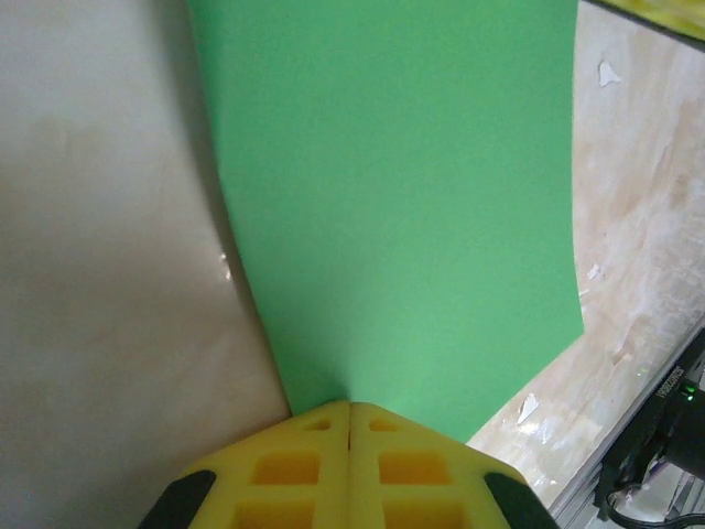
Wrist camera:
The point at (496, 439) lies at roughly 15.4 centimetres from the camera.
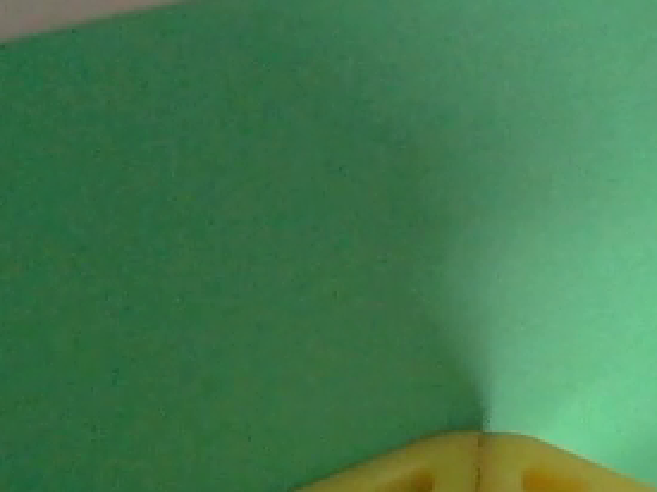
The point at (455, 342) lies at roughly 8.3 centimetres from the camera.
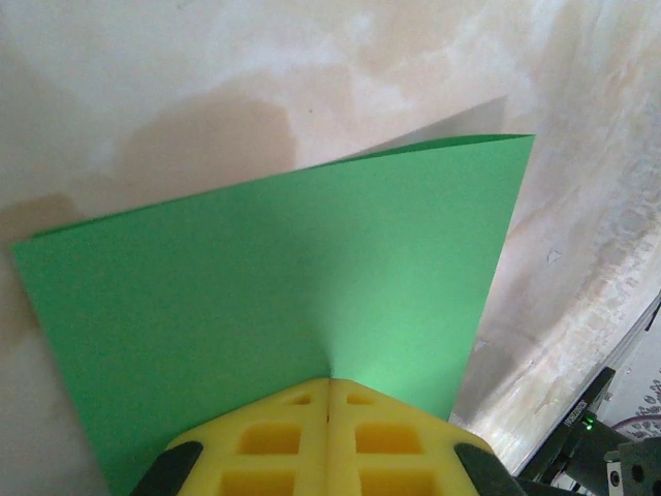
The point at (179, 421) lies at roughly 6.8 centimetres from the camera.
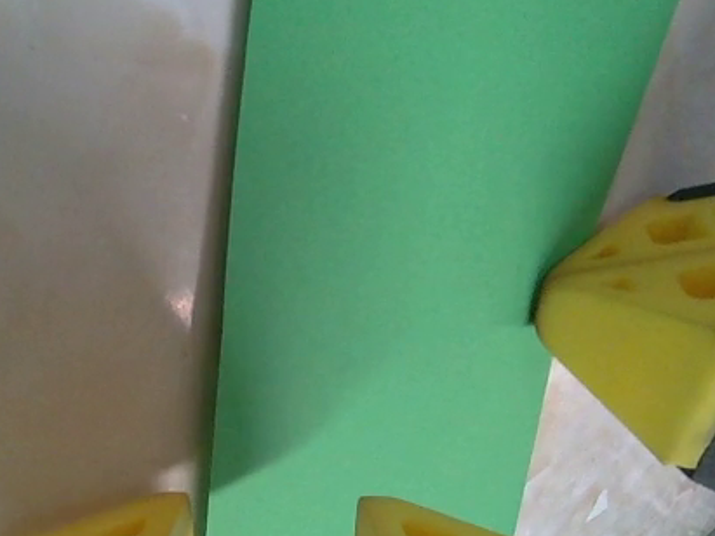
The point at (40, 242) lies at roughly 6.8 centimetres from the camera.
